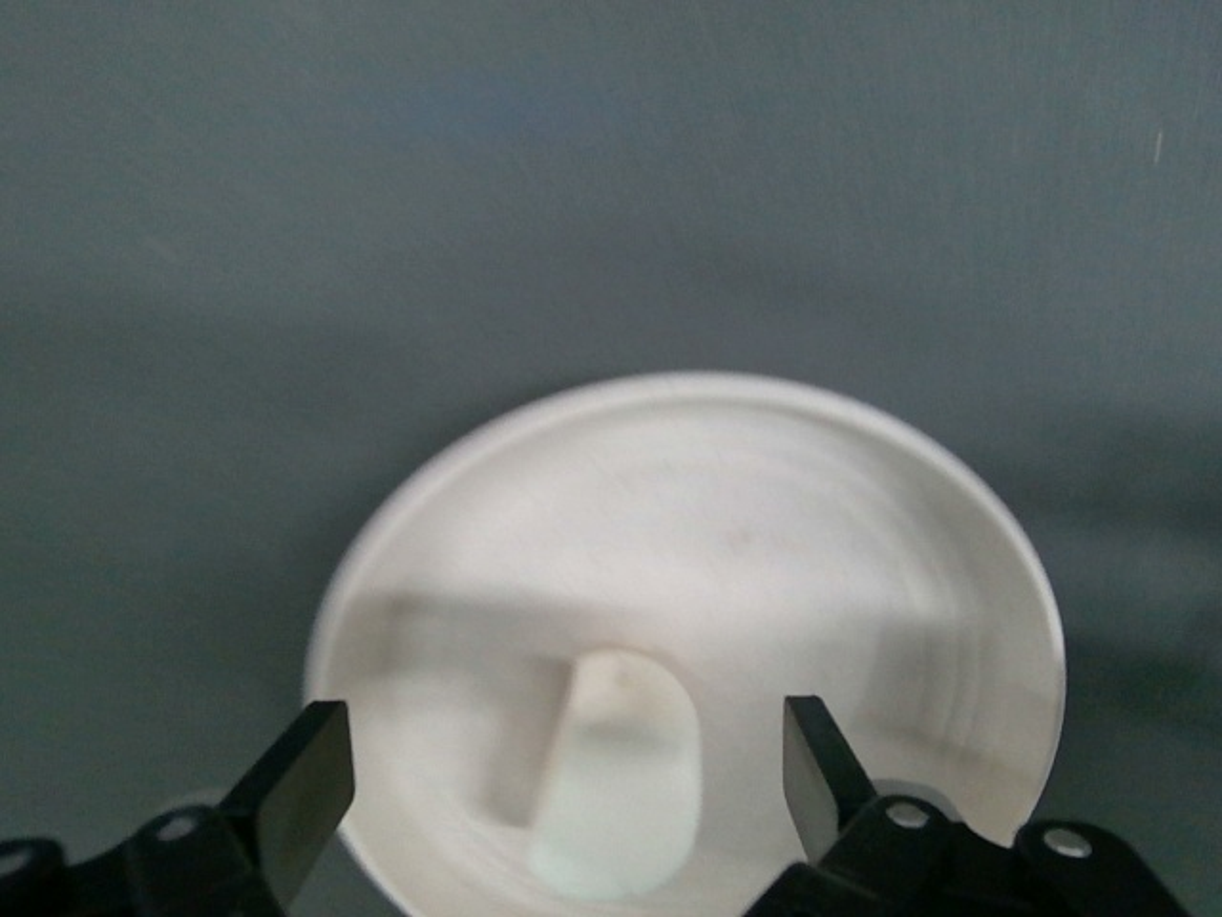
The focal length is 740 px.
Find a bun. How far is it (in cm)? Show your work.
Pixel: (615, 774)
Edges: (545, 764), (701, 793)
Span in the image = √((701 - 545)² + (793 - 764)²) = 159 px
Real span ≈ 4.5 cm
Distance = focal length · real span / span in the image = 740 · 4.5 / 159 = 20.9 cm
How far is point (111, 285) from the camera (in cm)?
18.5
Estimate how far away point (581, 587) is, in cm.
20.2
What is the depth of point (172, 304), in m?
0.187
